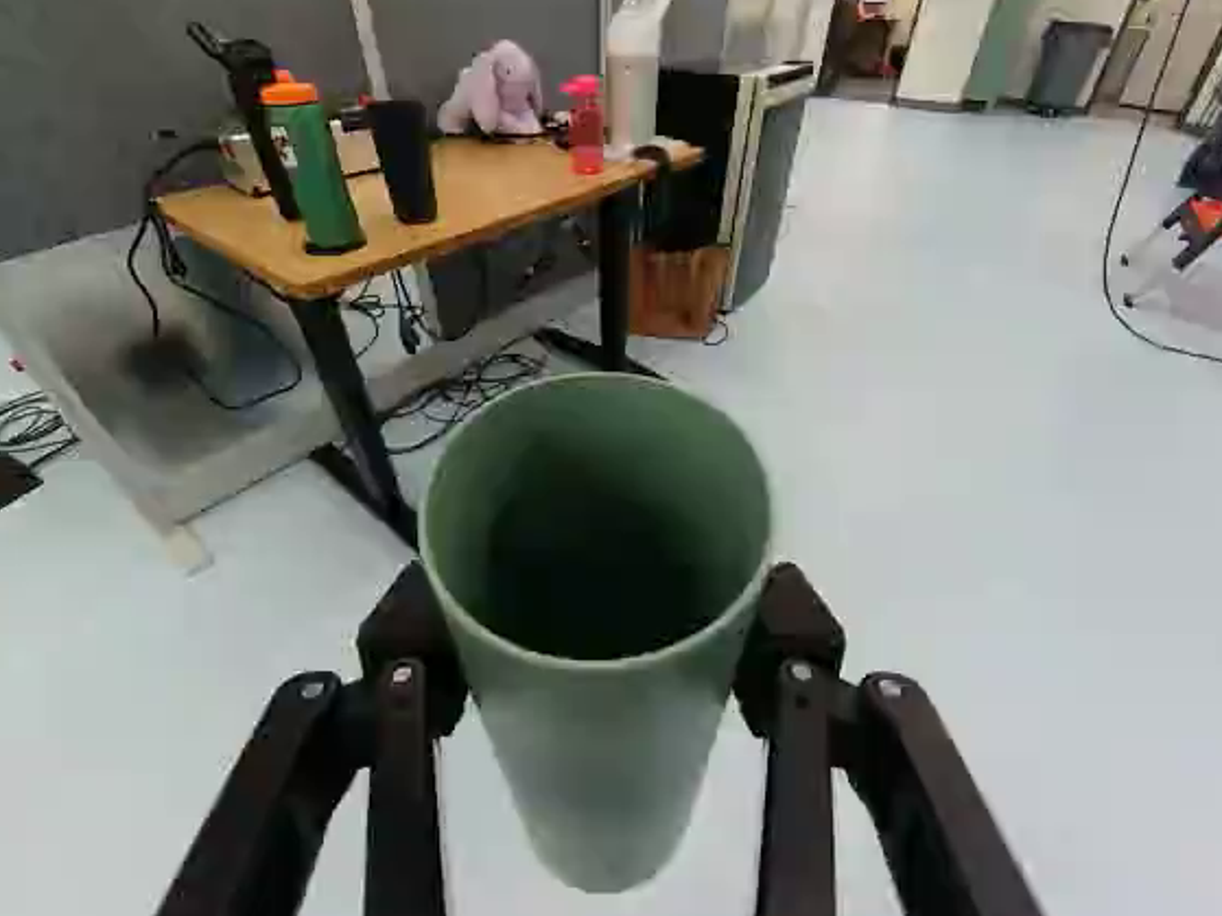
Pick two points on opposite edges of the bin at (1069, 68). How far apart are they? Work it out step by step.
Physical span ≈ 72.9 cm
Edge pixels: (1038, 59), (1101, 78)
Span in pixels = sqrt((1101 - 1038)^2 + (78 - 59)^2) = 66 px
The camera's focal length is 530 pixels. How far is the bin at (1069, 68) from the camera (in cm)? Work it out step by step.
Distance = focal length * physical span / span in pixels = 530 * 72.9 / 66 = 585.4 cm
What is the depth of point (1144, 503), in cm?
132.1
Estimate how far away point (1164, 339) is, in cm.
200.7
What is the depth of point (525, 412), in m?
0.139
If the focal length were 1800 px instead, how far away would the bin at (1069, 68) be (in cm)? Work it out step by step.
Distance = focal length * physical span / span in pixels = 1800 * 72.9 / 66 = 1988.2 cm
